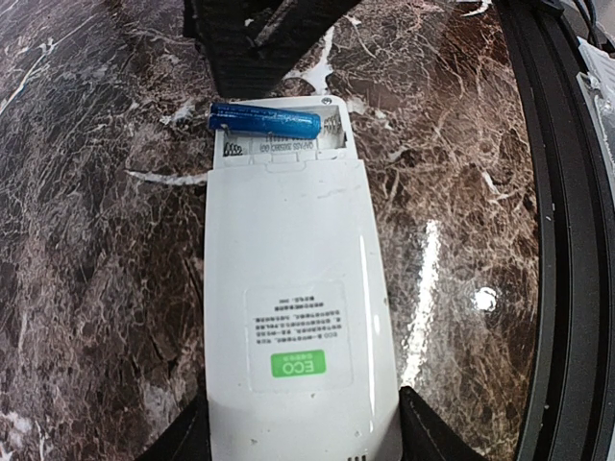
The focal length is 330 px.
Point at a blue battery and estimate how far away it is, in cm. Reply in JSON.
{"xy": [233, 117], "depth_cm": 11.4}
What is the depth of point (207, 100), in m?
0.145
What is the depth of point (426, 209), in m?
0.121
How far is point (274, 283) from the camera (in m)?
0.094
